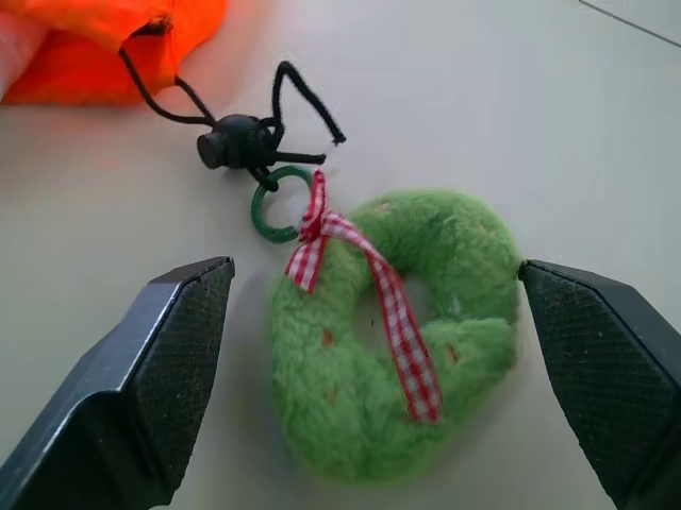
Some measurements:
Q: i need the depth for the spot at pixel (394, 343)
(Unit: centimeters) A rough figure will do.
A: 9
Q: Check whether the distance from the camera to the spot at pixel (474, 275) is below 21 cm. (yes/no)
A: yes
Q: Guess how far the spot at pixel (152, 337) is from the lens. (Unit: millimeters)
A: 64
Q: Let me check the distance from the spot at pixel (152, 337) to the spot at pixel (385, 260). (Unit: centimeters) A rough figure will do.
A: 5
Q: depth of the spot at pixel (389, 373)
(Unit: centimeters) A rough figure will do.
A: 8
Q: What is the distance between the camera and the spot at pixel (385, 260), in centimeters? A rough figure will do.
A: 10
